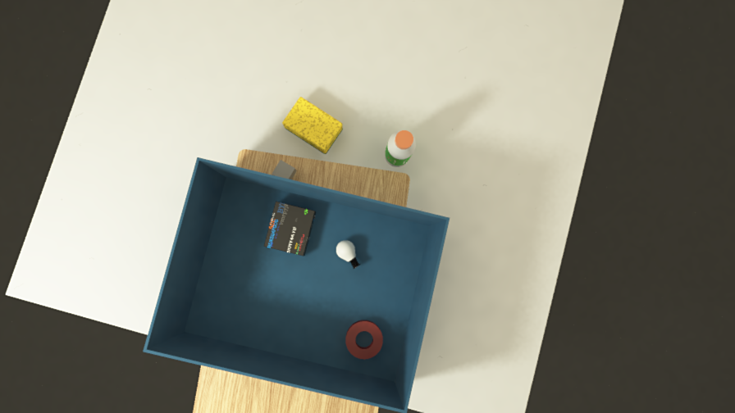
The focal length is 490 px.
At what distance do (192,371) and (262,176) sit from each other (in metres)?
1.293

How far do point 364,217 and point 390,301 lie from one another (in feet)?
0.531

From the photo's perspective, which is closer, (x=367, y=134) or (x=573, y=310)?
(x=367, y=134)

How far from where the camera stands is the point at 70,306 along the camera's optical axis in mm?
895

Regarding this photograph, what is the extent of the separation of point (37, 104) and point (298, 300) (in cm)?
157.2

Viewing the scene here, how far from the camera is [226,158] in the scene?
36.63 inches

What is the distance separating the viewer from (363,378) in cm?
86.9

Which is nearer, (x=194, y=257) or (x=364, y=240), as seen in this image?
(x=194, y=257)

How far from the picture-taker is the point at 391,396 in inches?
31.26

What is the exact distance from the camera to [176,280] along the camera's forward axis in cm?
78.8

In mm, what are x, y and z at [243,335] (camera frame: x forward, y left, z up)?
(897, 226, -235)

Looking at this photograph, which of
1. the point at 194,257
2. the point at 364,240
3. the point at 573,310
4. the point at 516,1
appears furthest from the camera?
the point at 573,310

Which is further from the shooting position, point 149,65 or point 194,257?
point 149,65

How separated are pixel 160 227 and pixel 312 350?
14.24 inches

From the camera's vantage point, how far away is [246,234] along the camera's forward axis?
0.915 metres

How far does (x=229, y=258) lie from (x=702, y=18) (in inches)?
83.25

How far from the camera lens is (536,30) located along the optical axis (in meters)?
0.977

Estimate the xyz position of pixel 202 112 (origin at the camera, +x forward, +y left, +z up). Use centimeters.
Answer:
(93.7, 31.4, 17.8)

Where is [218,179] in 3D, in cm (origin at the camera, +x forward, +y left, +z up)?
(88.0, 26.5, 4.9)

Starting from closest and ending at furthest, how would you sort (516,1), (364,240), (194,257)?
(194,257)
(364,240)
(516,1)

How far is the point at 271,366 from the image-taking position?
2.623ft

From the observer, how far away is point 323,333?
90.3 cm

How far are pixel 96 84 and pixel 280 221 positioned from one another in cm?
44.2
